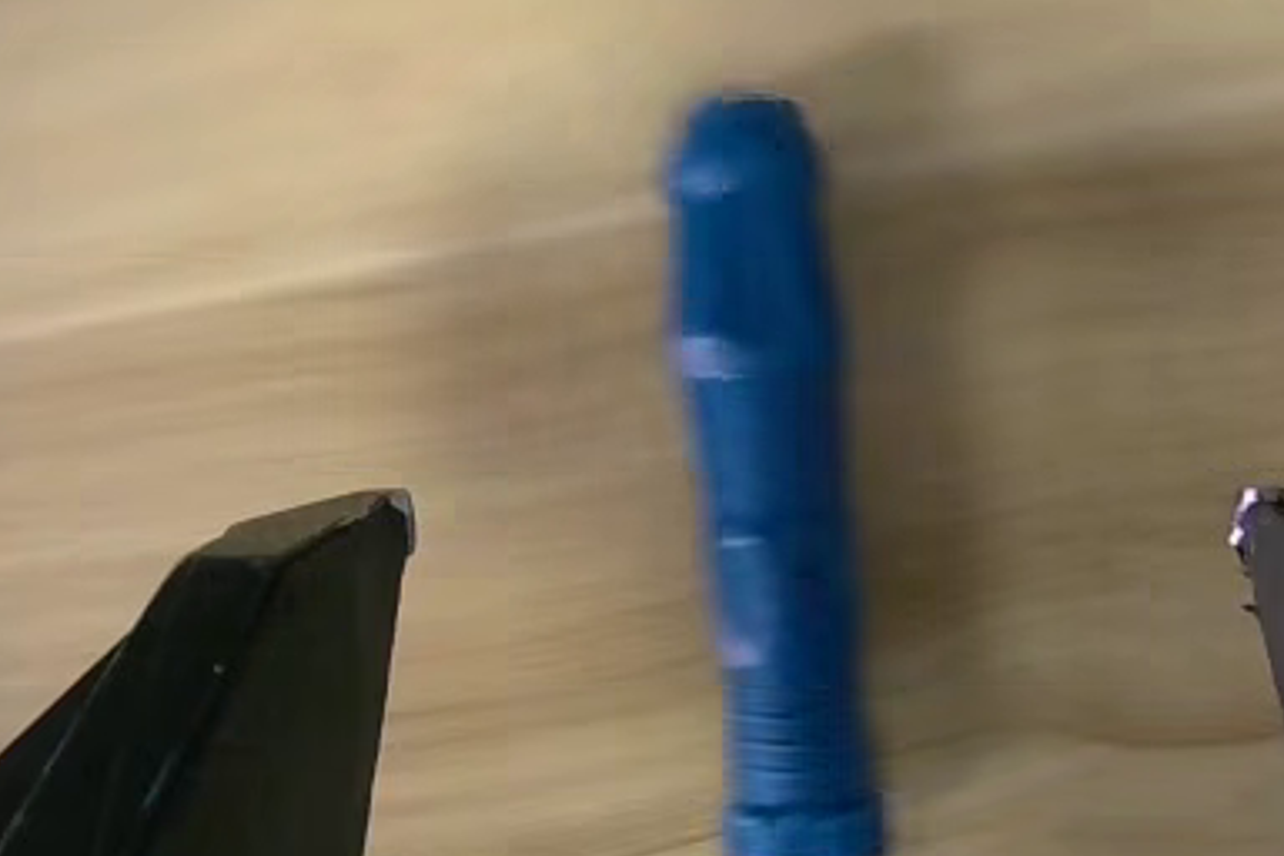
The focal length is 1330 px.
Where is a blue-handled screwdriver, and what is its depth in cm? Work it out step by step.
Position in the image: (757, 326)
Endpoints: (718, 648), (858, 636)
Span in pixels = sqrt((858 - 718)**2 + (648 - 636)**2) = 141 px
Actual span ~ 1.4 cm
Depth = focal length * actual span / span in pixels = 1330 * 1.4 / 141 = 13.2 cm
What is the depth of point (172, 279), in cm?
16.3
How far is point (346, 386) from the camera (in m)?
0.156
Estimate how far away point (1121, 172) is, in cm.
15.0
